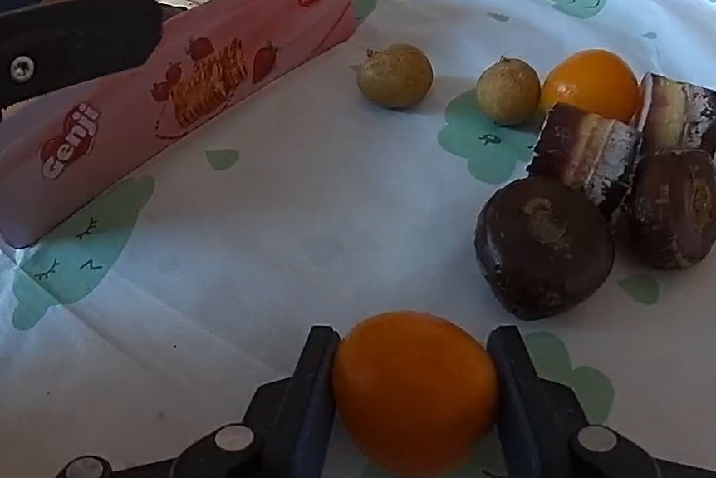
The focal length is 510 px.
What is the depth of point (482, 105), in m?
0.192
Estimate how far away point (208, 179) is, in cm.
17.4
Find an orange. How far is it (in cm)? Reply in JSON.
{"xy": [414, 381], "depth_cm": 9.2}
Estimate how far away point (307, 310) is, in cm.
13.8
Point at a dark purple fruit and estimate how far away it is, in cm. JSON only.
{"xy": [544, 242], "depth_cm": 12.8}
